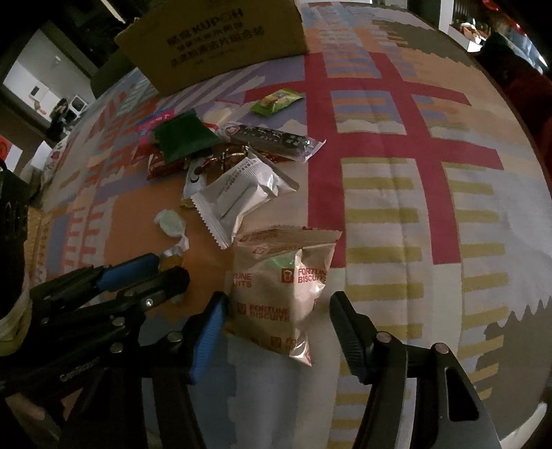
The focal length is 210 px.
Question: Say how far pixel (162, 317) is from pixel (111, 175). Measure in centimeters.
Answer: 23.5 cm.

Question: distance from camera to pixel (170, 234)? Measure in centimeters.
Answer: 16.0 cm.

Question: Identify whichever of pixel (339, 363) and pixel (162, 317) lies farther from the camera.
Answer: Pixel (162, 317).

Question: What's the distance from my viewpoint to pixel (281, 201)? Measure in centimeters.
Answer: 15.0 cm.

